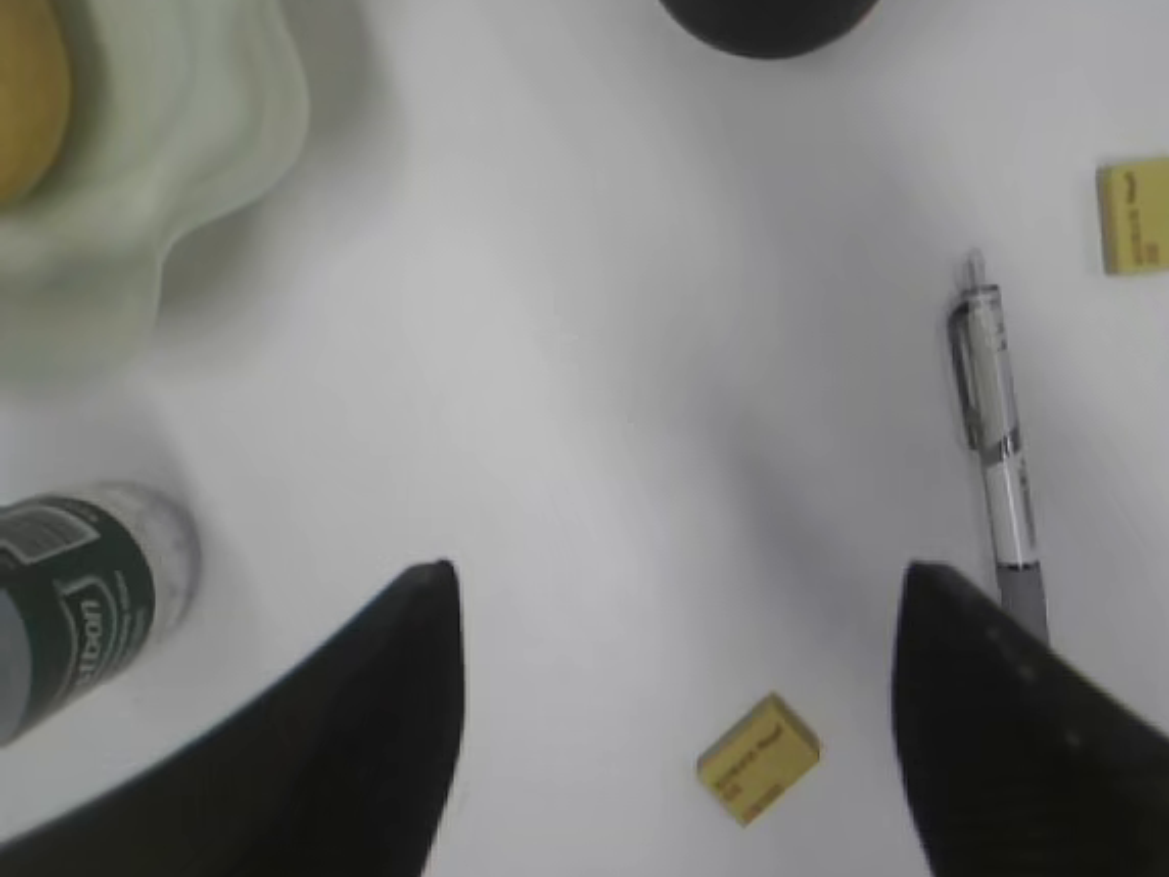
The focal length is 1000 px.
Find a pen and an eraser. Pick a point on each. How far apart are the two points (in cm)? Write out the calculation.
Pen: pixel (996, 444), depth ≈ 29.5 cm
Eraser: pixel (757, 755), depth ≈ 30.2 cm
Offset in the image plane ≈ 11.6 cm
Depth offset = 30.2 − 29.5 = 0.7 cm
Total distance = √(offset in the image plane² + depth offset²) = √(11.6² + 0.7²) = 11.6 cm
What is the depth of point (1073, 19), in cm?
29.6
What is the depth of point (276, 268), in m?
0.310
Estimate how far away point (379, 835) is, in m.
0.092
